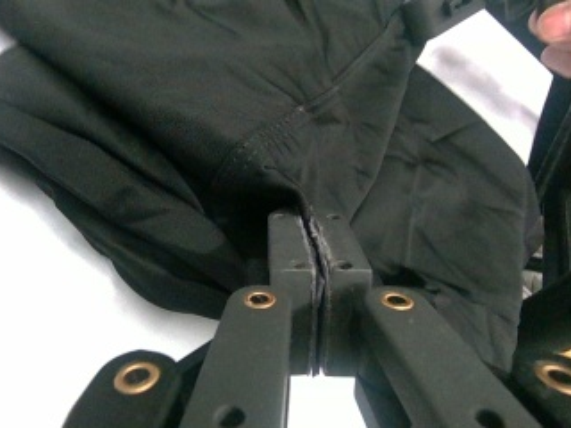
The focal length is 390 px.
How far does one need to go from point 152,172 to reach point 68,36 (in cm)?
4.9

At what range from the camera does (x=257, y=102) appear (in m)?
0.152

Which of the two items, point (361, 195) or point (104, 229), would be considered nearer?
point (104, 229)

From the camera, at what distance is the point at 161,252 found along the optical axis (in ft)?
0.342

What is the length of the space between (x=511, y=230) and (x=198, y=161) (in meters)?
0.172

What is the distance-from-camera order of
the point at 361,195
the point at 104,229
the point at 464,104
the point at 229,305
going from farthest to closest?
the point at 464,104 → the point at 361,195 → the point at 104,229 → the point at 229,305

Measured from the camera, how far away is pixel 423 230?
0.585ft

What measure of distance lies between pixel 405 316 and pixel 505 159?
0.682 feet

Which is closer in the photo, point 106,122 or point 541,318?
point 106,122

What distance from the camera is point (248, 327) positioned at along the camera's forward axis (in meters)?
0.064

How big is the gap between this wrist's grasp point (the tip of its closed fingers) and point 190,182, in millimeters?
38

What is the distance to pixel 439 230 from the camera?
184 millimetres

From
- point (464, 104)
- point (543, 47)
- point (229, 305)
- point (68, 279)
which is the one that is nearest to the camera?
point (229, 305)

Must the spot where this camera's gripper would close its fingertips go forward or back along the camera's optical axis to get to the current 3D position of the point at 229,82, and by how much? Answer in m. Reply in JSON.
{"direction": "forward", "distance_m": 0.035}

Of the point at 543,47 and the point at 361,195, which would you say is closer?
the point at 361,195

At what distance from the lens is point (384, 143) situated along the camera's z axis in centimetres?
18.9

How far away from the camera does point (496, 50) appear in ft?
1.090

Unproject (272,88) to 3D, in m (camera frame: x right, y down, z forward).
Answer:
(-0.006, -0.054, 0.165)

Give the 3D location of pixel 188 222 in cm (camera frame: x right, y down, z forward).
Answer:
(-2.7, 0.2, 10.8)

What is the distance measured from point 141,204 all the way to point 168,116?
27 mm

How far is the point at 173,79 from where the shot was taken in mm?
127

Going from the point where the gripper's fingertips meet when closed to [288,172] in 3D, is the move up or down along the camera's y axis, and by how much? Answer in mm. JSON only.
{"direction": "up", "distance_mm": 22}

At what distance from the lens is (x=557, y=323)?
1.272 ft

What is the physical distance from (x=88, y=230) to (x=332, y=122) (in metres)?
0.116

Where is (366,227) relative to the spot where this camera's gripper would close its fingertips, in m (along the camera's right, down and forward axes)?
(0.029, -0.002, 0.050)

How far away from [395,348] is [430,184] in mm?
155

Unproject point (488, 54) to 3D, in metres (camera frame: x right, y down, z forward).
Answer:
(0.164, -0.130, 0.320)
